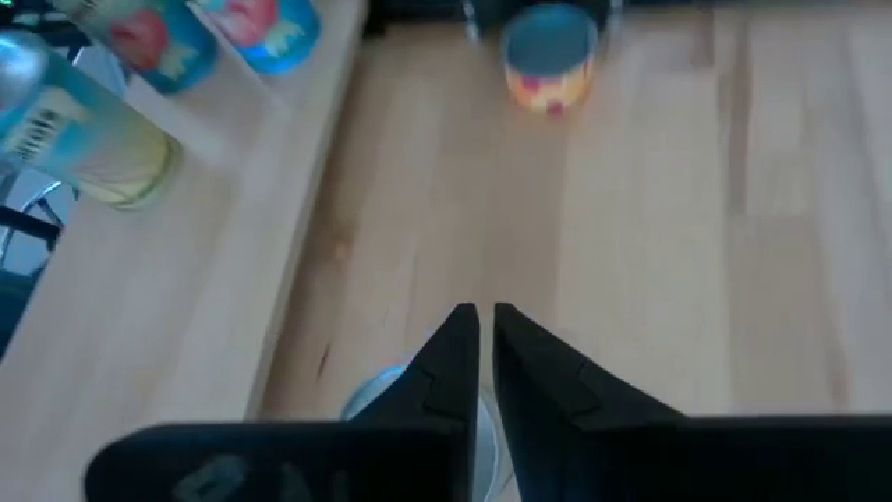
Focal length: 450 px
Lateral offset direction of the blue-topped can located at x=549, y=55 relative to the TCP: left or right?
right
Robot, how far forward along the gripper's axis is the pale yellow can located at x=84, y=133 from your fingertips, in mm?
Around 178 mm forward.
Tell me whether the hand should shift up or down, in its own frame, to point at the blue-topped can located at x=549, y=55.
It's up.
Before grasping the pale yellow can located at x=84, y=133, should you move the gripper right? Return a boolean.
false
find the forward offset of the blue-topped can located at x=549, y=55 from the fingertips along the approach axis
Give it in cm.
Around 24.2 cm to go.
